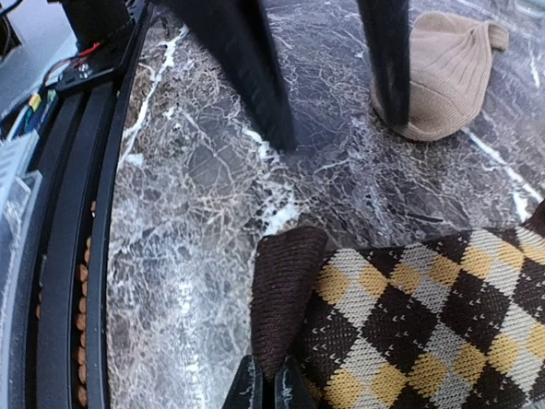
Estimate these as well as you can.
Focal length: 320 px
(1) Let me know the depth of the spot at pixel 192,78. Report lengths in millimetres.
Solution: 210 millimetres
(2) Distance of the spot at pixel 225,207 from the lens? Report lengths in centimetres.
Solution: 14 centimetres
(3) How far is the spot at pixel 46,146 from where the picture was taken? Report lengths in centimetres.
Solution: 19 centimetres
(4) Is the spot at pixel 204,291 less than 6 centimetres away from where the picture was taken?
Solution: Nope
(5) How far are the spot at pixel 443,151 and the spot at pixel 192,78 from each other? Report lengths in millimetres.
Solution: 172 millimetres
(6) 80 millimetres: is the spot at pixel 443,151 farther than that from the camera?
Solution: Yep
